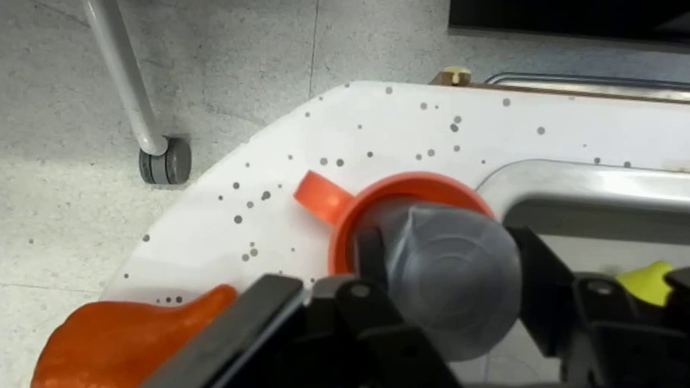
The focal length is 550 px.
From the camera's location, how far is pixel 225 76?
77.5 cm

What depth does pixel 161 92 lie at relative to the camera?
77.5 centimetres

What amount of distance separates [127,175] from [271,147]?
24.53 inches

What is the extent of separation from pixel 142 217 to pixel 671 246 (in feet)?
2.187

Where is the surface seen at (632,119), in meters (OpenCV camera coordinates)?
(0.111, -0.029, 0.212)

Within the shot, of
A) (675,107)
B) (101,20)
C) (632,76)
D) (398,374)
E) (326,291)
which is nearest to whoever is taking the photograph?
(398,374)

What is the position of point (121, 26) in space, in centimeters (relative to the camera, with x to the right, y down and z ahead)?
(-25.4, -19.1, 63.9)

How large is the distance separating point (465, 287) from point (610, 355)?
55 millimetres

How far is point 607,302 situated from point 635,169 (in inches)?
4.60

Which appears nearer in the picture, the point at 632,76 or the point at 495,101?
the point at 495,101

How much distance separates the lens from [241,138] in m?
0.773

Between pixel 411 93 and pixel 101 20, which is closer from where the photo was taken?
pixel 411 93

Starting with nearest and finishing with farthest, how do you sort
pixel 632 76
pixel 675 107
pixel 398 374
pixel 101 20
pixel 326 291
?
pixel 398 374 → pixel 326 291 → pixel 675 107 → pixel 101 20 → pixel 632 76

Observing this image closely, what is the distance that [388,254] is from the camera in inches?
5.88

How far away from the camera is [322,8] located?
772 millimetres

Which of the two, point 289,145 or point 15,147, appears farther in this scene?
point 15,147

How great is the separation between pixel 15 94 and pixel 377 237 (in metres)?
0.794

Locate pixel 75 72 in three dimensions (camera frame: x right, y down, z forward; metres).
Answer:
(-0.373, -0.168, 0.779)

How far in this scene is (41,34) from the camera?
0.780m

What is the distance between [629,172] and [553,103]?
40 millimetres

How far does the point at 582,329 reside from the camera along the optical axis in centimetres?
10.6

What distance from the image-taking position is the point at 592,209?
0.855ft

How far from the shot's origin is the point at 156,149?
68.8 centimetres
